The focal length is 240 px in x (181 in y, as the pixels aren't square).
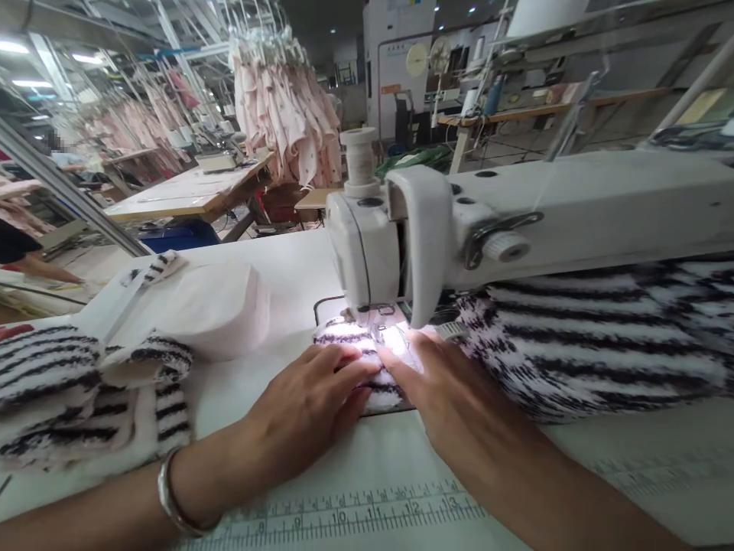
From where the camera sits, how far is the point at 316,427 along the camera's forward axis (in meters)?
0.164

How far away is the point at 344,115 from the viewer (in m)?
4.983

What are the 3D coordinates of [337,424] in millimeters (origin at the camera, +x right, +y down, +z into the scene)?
(-24, 149, 181)

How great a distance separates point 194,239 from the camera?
3.575 feet

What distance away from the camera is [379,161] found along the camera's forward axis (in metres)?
2.904

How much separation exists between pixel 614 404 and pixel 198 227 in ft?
4.653

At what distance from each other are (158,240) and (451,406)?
4.743 ft

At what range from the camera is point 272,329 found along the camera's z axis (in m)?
0.297

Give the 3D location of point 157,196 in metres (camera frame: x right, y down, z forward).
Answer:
(-0.963, -0.485, 0.947)

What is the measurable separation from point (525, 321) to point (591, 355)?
0.114ft

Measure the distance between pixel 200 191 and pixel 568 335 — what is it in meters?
1.259

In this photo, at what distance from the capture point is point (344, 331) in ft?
0.895

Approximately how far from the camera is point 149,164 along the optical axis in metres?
3.430

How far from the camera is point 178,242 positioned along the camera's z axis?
3.445ft

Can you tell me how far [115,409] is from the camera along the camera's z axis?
0.180 m

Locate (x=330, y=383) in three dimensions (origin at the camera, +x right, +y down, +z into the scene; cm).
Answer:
(-2.9, 10.9, 18.2)
